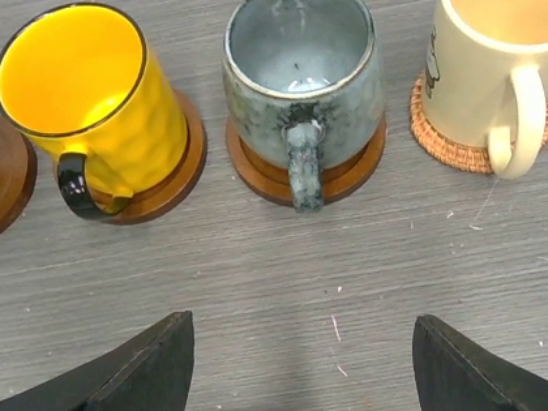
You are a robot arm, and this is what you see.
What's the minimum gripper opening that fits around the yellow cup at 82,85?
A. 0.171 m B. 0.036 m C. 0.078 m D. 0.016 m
C. 0.078 m
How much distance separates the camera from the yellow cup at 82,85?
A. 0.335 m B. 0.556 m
A. 0.335 m
